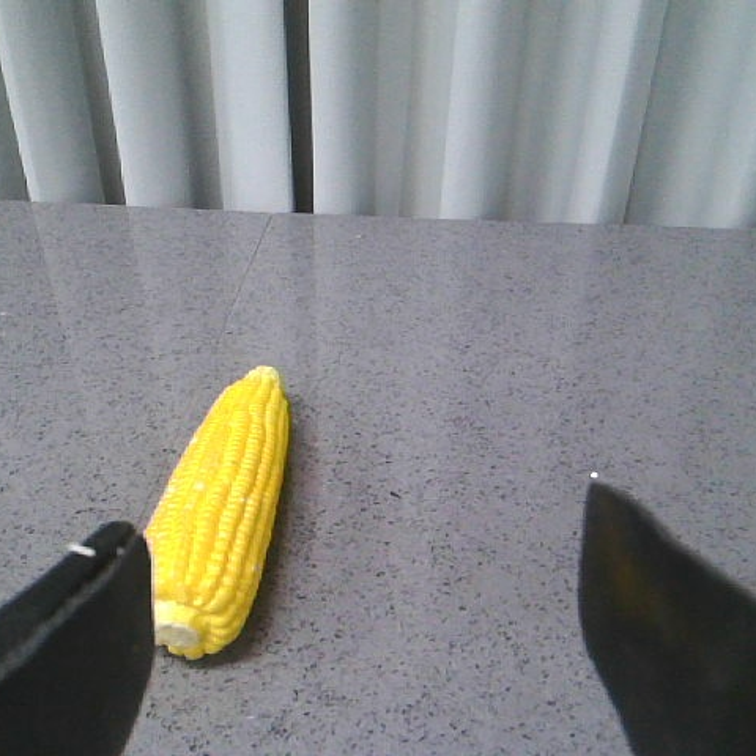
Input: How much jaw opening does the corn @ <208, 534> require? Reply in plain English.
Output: That'd be about 4.8 cm.
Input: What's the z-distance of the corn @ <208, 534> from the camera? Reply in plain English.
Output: About 30.8 cm from the camera.
